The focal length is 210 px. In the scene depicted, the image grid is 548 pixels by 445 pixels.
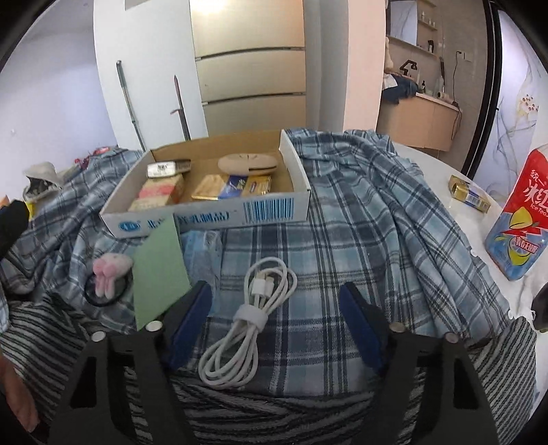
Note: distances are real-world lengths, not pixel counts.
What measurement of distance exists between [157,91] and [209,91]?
0.711 m

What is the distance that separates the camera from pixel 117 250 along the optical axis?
0.206 metres

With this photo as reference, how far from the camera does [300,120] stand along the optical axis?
0.992m

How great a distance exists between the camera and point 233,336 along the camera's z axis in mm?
131

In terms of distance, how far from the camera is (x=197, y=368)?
0.118 meters

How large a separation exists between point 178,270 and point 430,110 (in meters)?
1.650

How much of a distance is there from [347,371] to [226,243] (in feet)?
0.524

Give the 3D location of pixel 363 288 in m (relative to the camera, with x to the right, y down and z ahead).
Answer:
(0.079, 0.052, 0.166)

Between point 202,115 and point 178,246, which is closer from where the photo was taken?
point 178,246

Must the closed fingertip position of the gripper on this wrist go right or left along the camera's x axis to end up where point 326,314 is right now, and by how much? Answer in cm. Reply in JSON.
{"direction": "right", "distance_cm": 4.0}

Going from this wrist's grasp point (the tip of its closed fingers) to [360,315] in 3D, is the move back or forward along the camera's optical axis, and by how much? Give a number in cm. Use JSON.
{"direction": "back", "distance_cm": 4.9}

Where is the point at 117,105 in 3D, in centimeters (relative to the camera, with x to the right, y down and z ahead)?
(-123.4, -97.3, 111.0)

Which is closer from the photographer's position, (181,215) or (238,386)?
(238,386)

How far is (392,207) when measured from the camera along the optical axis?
8.49 inches

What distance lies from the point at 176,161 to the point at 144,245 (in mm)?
141

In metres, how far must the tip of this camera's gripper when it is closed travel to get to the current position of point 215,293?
0.054

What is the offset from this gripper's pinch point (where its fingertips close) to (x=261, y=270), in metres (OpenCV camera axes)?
(-0.011, -0.001, 0.048)

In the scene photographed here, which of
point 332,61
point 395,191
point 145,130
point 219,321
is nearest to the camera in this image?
point 219,321

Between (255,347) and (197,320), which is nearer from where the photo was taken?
(197,320)

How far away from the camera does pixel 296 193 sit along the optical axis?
19.7cm

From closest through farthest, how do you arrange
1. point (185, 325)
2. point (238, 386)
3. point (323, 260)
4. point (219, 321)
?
1. point (185, 325)
2. point (238, 386)
3. point (219, 321)
4. point (323, 260)

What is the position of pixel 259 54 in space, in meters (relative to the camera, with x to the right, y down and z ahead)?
(-0.062, -0.805, 0.729)

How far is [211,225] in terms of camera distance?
21.2 centimetres

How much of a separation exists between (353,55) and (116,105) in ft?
5.597

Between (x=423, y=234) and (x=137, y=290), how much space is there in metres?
0.284

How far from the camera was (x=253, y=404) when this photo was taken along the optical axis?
0.287 feet

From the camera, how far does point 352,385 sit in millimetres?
106
